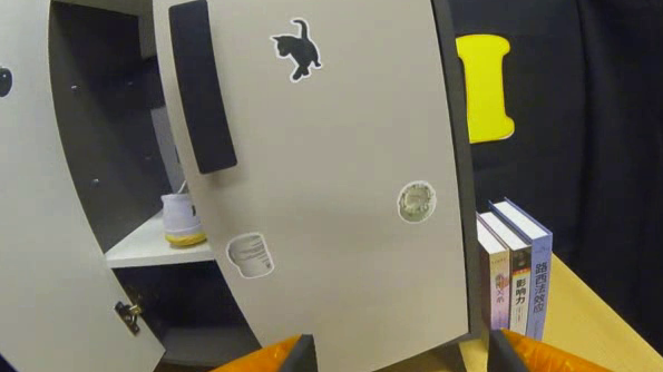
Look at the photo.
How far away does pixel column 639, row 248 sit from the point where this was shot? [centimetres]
Estimated at 63.5 cm.
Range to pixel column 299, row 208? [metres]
Approximately 0.304 m.
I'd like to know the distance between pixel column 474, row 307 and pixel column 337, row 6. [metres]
Around 0.414 m, point to point.
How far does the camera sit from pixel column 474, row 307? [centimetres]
About 39.7 cm from the camera.
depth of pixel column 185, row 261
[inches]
Close to 16.2 in.
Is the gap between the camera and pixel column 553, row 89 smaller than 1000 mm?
yes
